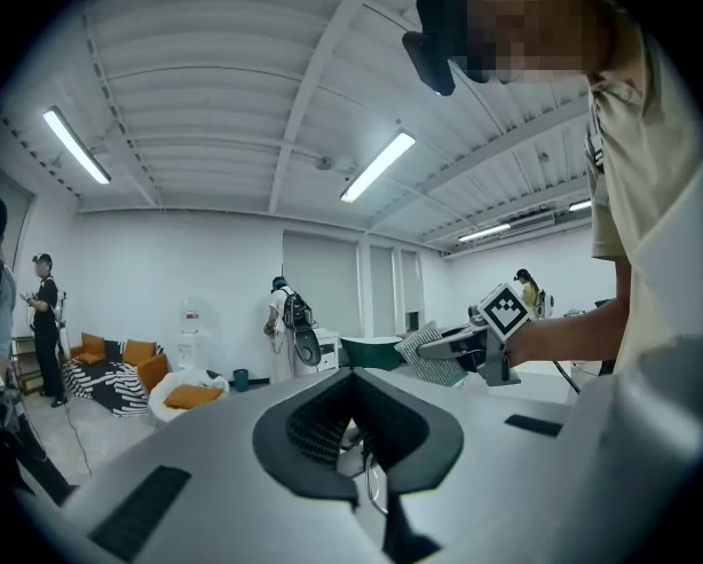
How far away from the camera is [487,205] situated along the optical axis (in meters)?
2.634

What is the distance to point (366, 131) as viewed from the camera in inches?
54.38

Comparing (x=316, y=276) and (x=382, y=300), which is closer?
(x=316, y=276)

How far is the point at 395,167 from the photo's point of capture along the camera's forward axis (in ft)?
6.336

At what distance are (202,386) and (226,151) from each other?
2.589 metres

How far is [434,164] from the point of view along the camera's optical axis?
1.822 m

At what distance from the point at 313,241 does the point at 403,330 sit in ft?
9.059

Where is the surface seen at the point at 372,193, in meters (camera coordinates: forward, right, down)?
(2.476, 0.329, -1.371)

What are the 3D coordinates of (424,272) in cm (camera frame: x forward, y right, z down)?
(446.0, 196.4, -26.2)

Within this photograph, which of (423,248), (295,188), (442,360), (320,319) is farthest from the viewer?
(423,248)

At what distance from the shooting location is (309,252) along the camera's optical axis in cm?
302.7

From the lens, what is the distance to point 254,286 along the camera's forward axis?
2.421 meters

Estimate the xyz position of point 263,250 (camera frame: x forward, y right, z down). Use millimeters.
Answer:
(2556, -1399, -505)

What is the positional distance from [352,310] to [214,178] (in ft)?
10.161

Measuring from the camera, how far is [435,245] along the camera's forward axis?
4528 millimetres

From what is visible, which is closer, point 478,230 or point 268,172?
point 268,172

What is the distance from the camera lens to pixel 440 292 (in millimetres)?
4722

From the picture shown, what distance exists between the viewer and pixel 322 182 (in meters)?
2.165

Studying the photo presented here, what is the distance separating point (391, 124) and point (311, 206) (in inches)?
71.89

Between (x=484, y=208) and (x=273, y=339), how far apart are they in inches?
168.01

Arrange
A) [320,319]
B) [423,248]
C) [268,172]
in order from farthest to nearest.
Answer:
[423,248]
[320,319]
[268,172]

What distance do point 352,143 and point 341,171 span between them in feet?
1.428

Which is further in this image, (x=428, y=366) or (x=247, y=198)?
(x=247, y=198)
